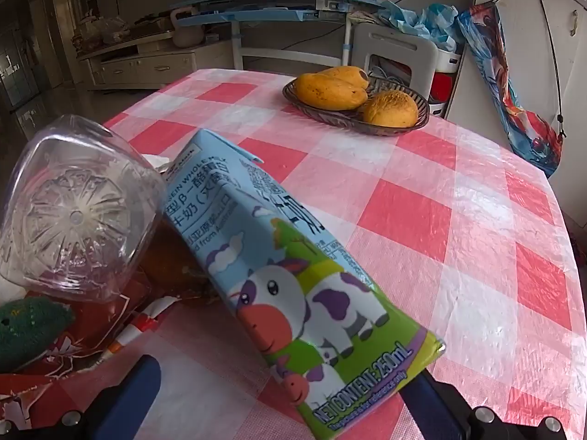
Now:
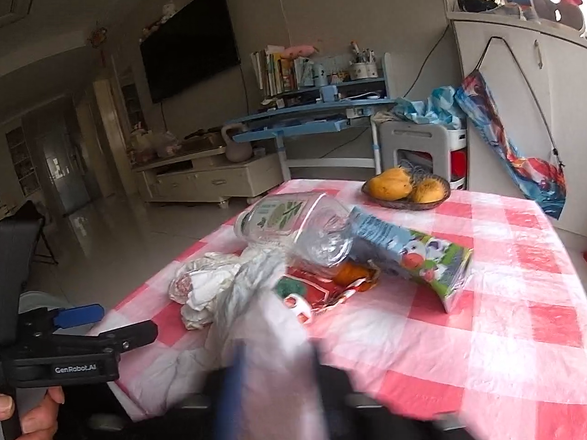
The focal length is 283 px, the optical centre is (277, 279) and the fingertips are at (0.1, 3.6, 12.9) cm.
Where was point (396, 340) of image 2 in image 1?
out of view
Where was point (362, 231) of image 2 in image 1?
[175, 203]
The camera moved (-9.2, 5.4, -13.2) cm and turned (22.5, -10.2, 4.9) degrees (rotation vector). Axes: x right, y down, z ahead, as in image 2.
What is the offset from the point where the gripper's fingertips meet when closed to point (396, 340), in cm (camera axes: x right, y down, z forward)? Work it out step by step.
Match in image 1: out of view, so can't triangulate
Depth ≈ 19.6 cm
Right of the camera ≈ 9.0 cm
Down from the camera ≈ 4.6 cm
Offset = (right, down, depth) − fingertips = (9.0, 4.6, 19.6) − (0.1, 3.6, 12.9) = (8.9, 1.0, 6.7) cm
If I closed now, would that point be between the fingertips? no
